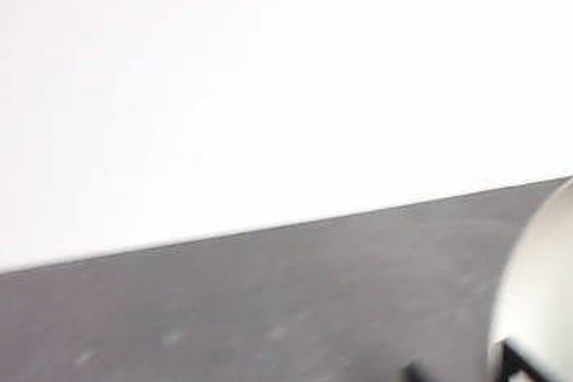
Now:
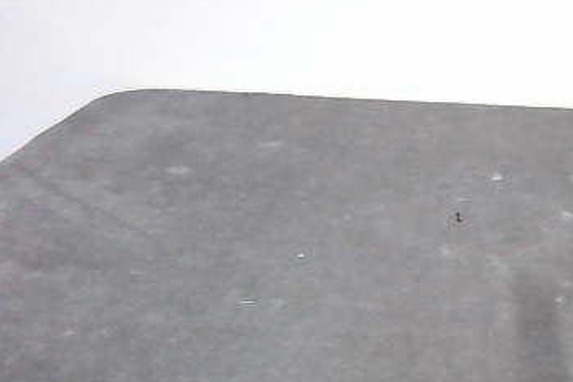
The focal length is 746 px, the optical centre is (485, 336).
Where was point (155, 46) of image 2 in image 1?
out of view
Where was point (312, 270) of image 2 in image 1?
out of view
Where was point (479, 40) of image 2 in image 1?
[45, 201]
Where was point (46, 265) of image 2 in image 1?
out of view
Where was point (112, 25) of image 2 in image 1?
out of view
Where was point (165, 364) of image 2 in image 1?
out of view
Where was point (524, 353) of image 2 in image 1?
out of view
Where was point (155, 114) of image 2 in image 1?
out of view
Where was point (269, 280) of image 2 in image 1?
out of view
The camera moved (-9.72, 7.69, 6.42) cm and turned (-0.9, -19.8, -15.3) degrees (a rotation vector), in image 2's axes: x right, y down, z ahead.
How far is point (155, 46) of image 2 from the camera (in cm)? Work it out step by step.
In image 1: out of view, so can't triangulate
Depth by eye: about 71.6 cm
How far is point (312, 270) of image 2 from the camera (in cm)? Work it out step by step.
In image 1: out of view, so can't triangulate
Depth by eye: about 43.9 cm
